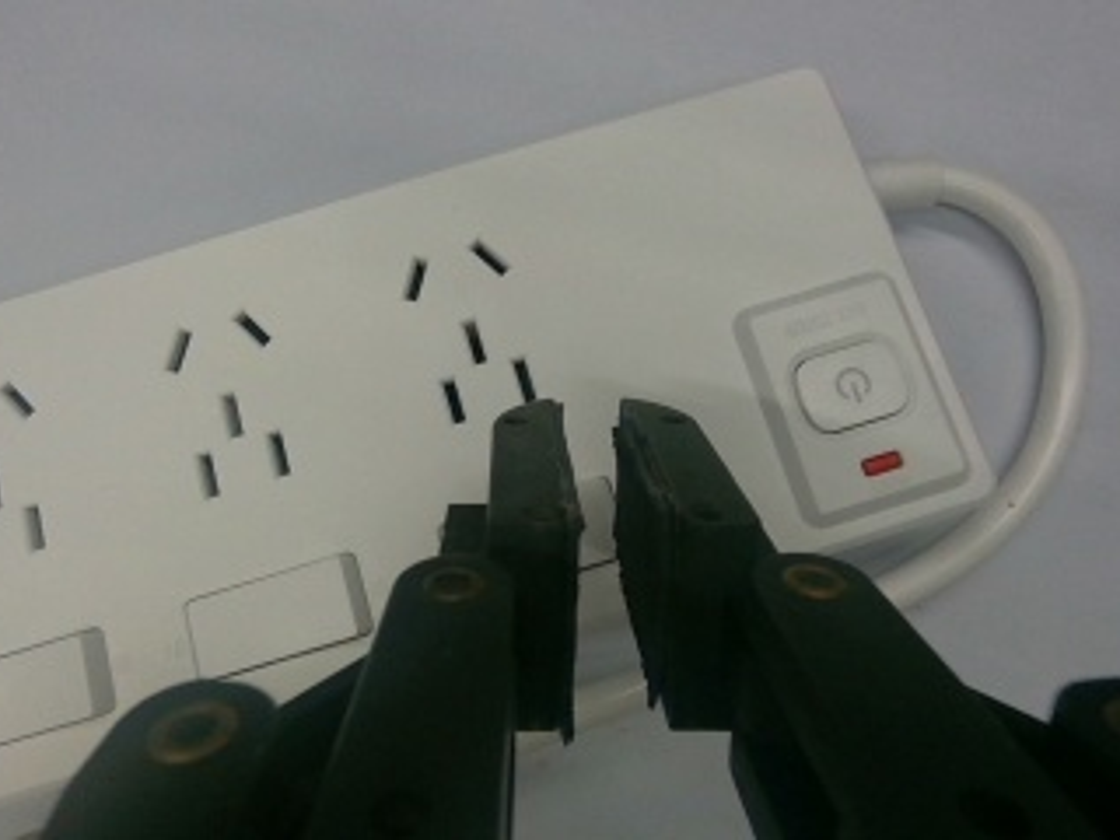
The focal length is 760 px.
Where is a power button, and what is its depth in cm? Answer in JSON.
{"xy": [848, 379], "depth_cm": 12.6}
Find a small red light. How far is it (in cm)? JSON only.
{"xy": [880, 463], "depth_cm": 12.3}
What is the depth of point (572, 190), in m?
0.14
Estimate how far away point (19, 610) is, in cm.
12.7
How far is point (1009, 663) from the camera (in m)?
0.14
